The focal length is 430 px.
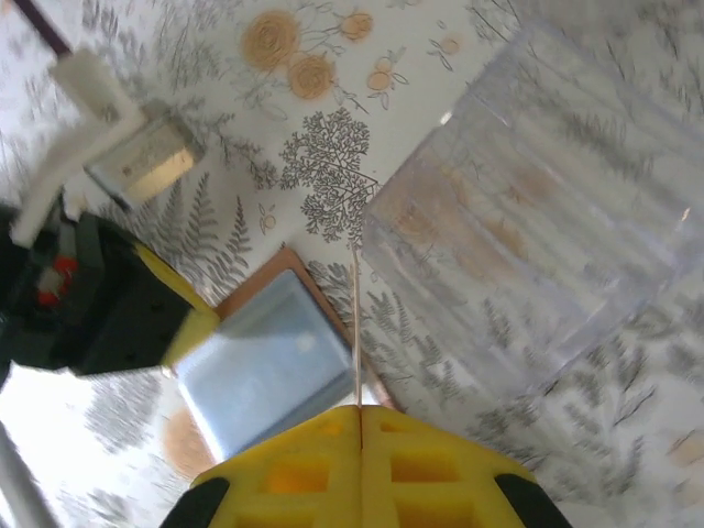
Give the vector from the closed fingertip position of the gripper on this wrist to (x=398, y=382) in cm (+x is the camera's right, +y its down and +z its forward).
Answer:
(2.1, 2.6, 13.0)

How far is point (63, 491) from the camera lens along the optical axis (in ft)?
0.919

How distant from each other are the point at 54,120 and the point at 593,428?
400 millimetres

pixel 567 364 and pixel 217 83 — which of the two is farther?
pixel 217 83

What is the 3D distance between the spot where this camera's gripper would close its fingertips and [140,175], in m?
0.135

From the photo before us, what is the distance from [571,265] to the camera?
0.672ft

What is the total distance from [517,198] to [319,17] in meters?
0.163

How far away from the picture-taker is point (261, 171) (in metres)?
0.261

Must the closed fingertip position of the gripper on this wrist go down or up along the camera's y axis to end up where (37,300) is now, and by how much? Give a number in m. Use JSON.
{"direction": "up", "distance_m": 0.022}

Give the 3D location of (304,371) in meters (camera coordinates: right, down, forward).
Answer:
(-0.027, 0.056, 0.225)

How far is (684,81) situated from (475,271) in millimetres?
130

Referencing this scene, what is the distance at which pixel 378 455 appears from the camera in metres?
0.069

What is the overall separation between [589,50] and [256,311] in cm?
21.9

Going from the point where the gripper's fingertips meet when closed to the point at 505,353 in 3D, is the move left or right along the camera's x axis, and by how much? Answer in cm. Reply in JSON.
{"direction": "right", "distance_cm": 7.2}

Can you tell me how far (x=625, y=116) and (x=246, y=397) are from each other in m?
0.239

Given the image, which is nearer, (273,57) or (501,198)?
(501,198)

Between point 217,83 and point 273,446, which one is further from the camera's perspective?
point 217,83

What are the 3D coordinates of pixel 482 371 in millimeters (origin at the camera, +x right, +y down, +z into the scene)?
(62, 53, 210)

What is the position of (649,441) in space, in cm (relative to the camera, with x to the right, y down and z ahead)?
(13.0, 7.9, 18.8)

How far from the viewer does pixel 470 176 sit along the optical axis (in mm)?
223

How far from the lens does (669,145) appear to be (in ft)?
0.649

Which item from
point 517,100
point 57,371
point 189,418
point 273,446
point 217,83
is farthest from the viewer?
point 217,83

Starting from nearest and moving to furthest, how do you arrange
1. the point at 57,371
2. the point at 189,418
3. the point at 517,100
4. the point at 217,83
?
the point at 57,371
the point at 517,100
the point at 189,418
the point at 217,83

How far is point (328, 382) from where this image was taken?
0.220 metres

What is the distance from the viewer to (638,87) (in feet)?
0.670

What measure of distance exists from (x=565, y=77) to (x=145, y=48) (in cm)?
27.3

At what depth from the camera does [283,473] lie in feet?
0.234
